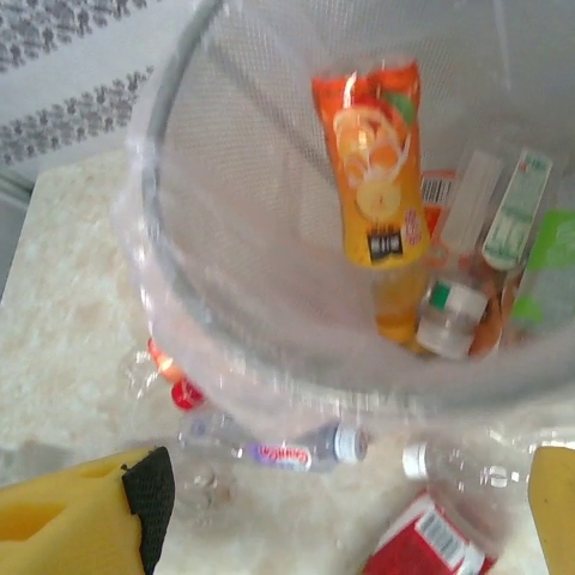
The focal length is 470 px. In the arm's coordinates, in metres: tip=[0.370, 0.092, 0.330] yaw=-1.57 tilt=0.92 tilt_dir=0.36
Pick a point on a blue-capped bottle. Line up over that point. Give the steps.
Blue-capped bottle: at (301, 451)
Going straight down, the gripper lands at: (523, 479)
Offset right in the image ≈ -0.165 m
Offset up in the image ≈ 0.024 m
Image right, in the arm's axes = (cos(yaw), sin(yaw)) = (cos(-1.57), sin(-1.57)) = (0.001, -1.000)
Image up, in the arm's axes = (-sin(yaw), cos(yaw)) = (1.000, 0.001)
Move = offset right · image right + offset up · image up = -0.165 · (0.001, -1.000) + 0.024 · (1.000, 0.001) = (0.024, 0.165) m
Goal = tip + move = (0.370, 0.092) + (0.024, 0.165) = (0.394, 0.257) m
Distance to move = √(0.024² + 0.165²) = 0.167 m
Lined up before the move (within 0.02 m)? 0.167 ≥ 0.02, so no
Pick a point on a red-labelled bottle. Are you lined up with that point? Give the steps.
Red-labelled bottle: at (425, 545)
Going straight down, the gripper lands at: (523, 479)
Offset right in the image ≈ -0.061 m
Offset up in the image ≈ -0.040 m
Image right, in the arm's axes = (cos(yaw), sin(yaw)) = (cos(-1.57), sin(-1.57)) = (0.001, -1.000)
Image up, in the arm's axes = (-sin(yaw), cos(yaw)) = (1.000, 0.001)
Move = offset right · image right + offset up · image up = -0.061 · (0.001, -1.000) + (-0.040) · (1.000, 0.001) = (-0.040, 0.061) m
Goal = tip + move = (0.370, 0.092) + (-0.040, 0.061) = (0.330, 0.153) m
Distance to move = √((-0.040)² + 0.061²) = 0.073 m
Lined up (within 0.02 m)? 0.073 ≥ 0.02, so no
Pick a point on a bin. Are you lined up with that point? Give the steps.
Bin: at (205, 276)
Going straight down, the gripper lands at: (523, 479)
Offset right in the image ≈ -0.079 m
Offset up in the image ≈ 0.074 m
Image right, in the arm's axes = (cos(yaw), sin(yaw)) = (cos(-1.57), sin(-1.57)) = (0.001, -1.000)
Image up, in the arm's axes = (-sin(yaw), cos(yaw)) = (1.000, 0.001)
Move = offset right · image right + offset up · image up = -0.079 · (0.001, -1.000) + 0.074 · (1.000, 0.001) = (0.074, 0.079) m
Goal = tip + move = (0.370, 0.092) + (0.074, 0.079) = (0.444, 0.171) m
Distance to move = √(0.074² + 0.079²) = 0.108 m
Lined up (within 0.02 m)? 0.108 ≥ 0.02, so no
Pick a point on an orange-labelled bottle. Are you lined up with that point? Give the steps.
Orange-labelled bottle: at (371, 180)
Going straight down, the gripper lands at: (523, 479)
Offset right in the image ≈ -0.046 m
Offset up in the image ≈ 0.171 m
Image right, in the arm's axes = (cos(yaw), sin(yaw)) = (cos(-1.57), sin(-1.57)) = (0.001, -1.000)
Image up, in the arm's axes = (-sin(yaw), cos(yaw)) = (1.000, 0.001)
Move = offset right · image right + offset up · image up = -0.046 · (0.001, -1.000) + 0.171 · (1.000, 0.001) = (0.171, 0.046) m
Goal = tip + move = (0.370, 0.092) + (0.171, 0.046) = (0.541, 0.138) m
Distance to move = √(0.171² + 0.046²) = 0.177 m
Lined up (within 0.02 m)? 0.177 ≥ 0.02, so no
